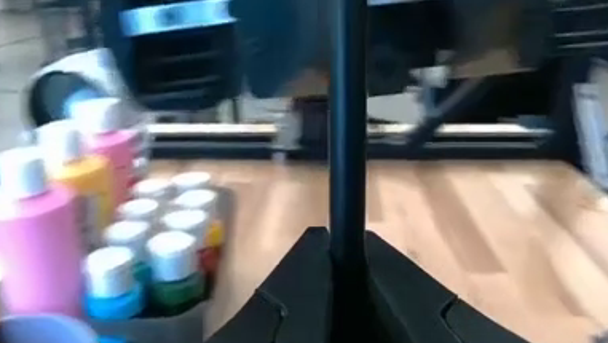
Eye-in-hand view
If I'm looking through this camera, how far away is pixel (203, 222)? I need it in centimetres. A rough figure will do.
36 centimetres
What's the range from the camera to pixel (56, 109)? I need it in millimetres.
629 millimetres
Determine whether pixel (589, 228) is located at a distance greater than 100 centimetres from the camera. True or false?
false
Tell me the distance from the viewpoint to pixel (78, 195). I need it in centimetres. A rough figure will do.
35 centimetres
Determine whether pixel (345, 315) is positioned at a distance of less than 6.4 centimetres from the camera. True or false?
false
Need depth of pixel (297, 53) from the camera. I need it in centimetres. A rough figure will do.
14 centimetres
